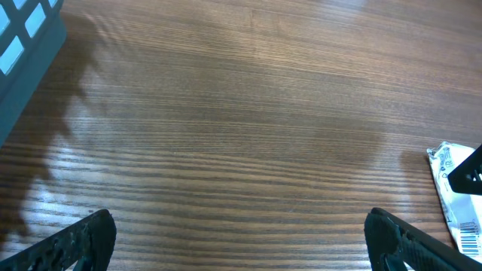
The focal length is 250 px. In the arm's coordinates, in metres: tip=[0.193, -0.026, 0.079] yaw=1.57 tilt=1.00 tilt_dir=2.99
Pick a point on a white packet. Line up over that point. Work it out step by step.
White packet: at (461, 204)
Spot straight below the gripper: (211, 247)
Error right in the image: about 0.227 m
Error up in the image: about 0.039 m
Image right, in the arm's axes = (cos(yaw), sin(yaw)) = (cos(1.57), sin(1.57)) = (0.001, 1.000)
Image up, in the arm's axes = (-sin(yaw), cos(yaw)) = (-1.000, 0.001)
Move = error right * image right + error up * image up = 0.227 * (0.001, 1.000) + 0.039 * (-1.000, 0.001) = (-0.039, 0.227) m
Target = tip + move = (0.193, -0.026) + (-0.039, 0.227) = (0.154, 0.201) m
Length of the move = sqrt((-0.039)^2 + 0.227^2) = 0.230 m
Lined up before moving (within 0.02 m)? 0.230 >= 0.02, so no
